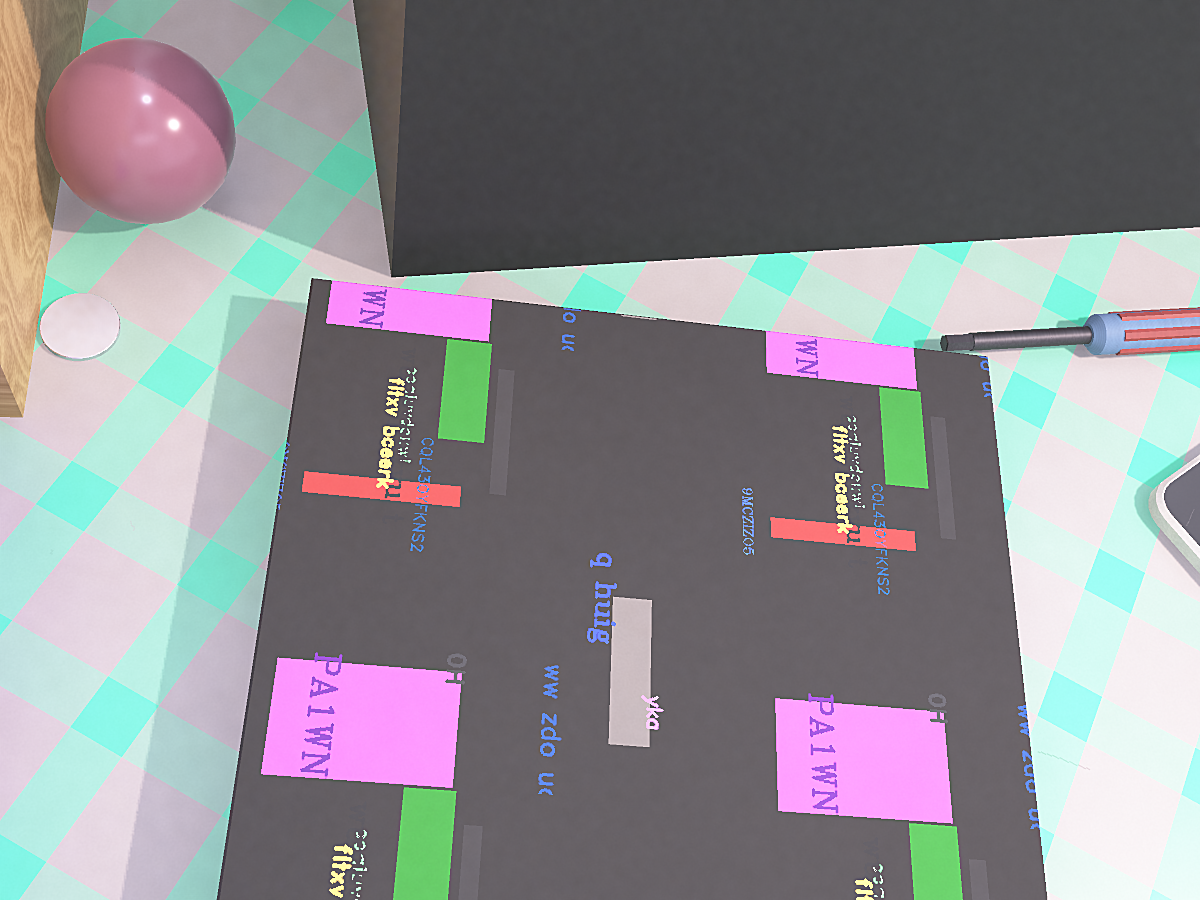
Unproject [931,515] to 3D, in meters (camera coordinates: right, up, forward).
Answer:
(0.100, -0.020, 0.425)

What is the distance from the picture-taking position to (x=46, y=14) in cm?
43.4

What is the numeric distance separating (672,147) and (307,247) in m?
0.13

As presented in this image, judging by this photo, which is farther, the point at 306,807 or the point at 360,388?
the point at 360,388

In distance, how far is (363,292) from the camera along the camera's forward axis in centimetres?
42.8

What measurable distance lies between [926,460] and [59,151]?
279mm

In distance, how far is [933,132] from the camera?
44.5cm

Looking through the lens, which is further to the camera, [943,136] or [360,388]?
[943,136]

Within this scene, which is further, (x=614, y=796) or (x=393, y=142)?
(x=393, y=142)

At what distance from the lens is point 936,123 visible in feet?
1.45

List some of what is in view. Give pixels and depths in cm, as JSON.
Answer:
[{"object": "coin", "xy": [80, 327], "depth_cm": 43.4}]

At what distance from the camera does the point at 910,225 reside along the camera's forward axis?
0.49m

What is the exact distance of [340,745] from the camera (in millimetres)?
365

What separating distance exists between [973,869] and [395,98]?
0.874ft

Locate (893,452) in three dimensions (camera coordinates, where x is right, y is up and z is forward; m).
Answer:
(0.091, -0.001, 0.433)

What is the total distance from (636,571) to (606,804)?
0.220 ft

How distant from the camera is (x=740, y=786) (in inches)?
14.86

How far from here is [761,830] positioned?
373 millimetres
